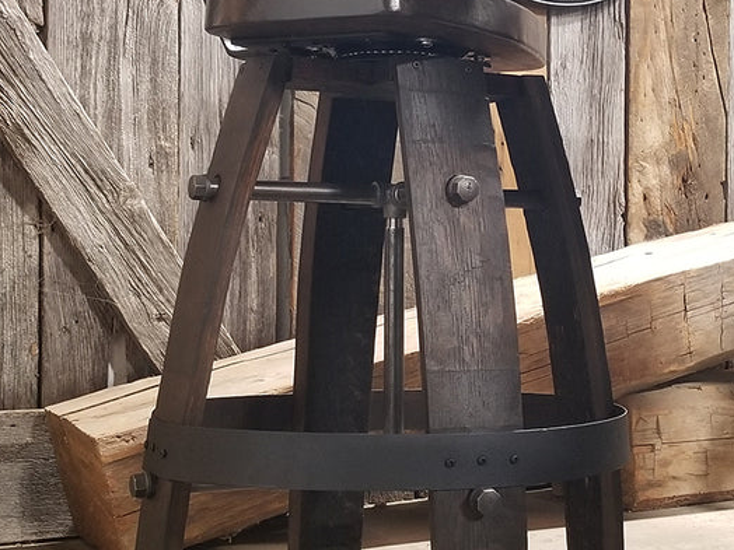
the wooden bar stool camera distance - 2.1 m
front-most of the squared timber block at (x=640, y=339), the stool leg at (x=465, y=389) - the stool leg
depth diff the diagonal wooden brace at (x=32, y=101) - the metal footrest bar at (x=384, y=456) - 0.9 m
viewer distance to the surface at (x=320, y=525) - 2.3 m
